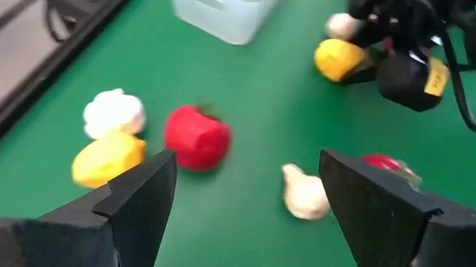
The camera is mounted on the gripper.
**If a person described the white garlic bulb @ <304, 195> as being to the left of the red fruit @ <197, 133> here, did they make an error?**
yes

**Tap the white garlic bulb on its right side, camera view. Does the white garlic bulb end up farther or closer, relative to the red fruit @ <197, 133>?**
closer

